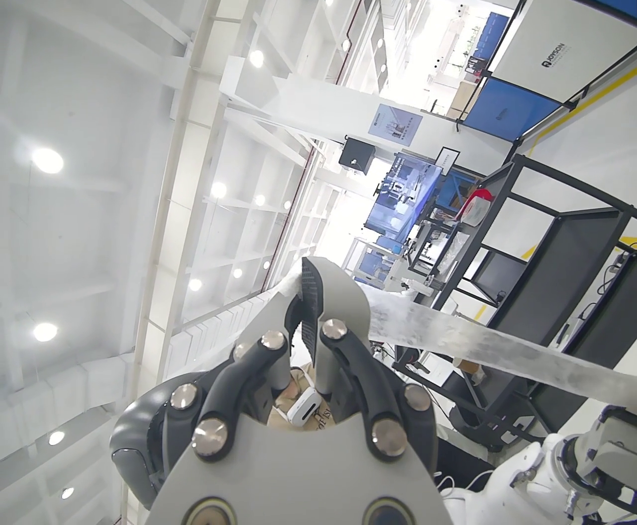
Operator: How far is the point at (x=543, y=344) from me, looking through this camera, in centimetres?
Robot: 70.1 cm.
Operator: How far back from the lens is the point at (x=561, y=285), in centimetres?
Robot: 72.7 cm.
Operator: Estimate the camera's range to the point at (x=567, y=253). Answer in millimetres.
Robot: 756 mm.
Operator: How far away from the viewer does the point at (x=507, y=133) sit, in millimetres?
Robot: 3114 mm.
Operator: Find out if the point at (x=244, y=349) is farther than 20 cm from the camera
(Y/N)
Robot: N.
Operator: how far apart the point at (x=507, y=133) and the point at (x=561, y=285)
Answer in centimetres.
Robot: 357.9 cm.
